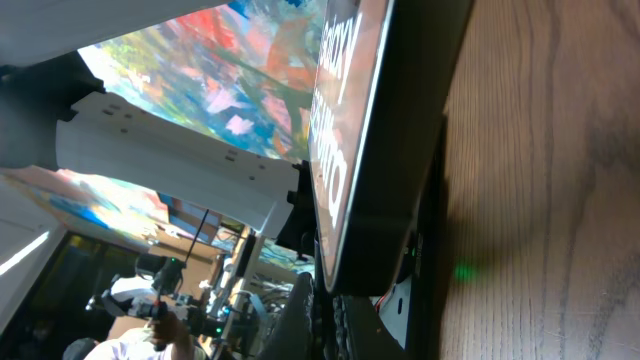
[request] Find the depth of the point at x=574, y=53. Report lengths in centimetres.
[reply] 27.7 cm.
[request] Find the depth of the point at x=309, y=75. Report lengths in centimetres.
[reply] 106.5 cm.
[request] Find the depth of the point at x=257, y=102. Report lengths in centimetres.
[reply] 122.3 cm.
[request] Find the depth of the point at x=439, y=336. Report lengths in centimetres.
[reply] 30.0 cm.
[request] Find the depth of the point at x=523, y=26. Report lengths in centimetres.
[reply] 35.2 cm.
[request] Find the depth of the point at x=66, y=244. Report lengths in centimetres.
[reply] 388.4 cm.
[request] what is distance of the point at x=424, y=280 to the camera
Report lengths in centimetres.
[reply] 33.1 cm.
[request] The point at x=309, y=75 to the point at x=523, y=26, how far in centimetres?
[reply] 77.5 cm.
